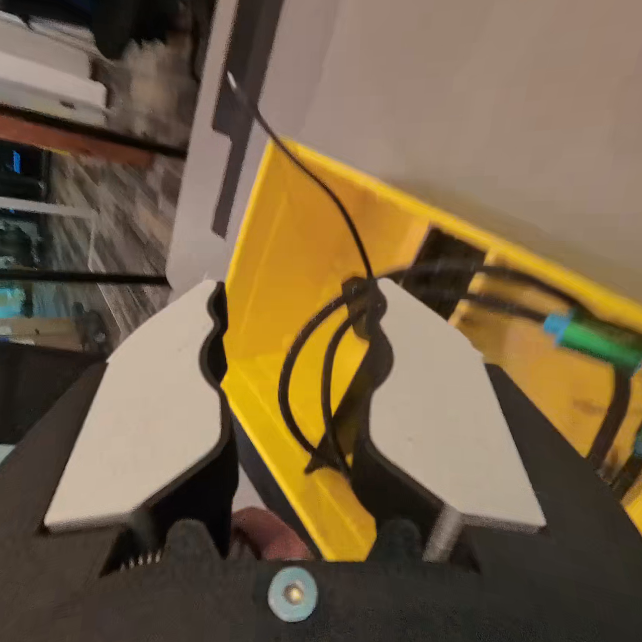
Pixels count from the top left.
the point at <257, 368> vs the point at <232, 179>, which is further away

point at <232, 179>

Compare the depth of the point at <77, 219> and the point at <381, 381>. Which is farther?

point at <77, 219>

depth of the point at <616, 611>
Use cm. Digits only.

5.4

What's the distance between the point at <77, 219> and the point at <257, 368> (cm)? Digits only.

506.0

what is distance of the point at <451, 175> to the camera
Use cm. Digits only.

29.8

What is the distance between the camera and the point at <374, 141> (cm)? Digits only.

35.0

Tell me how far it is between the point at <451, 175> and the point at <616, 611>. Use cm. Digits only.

28.9

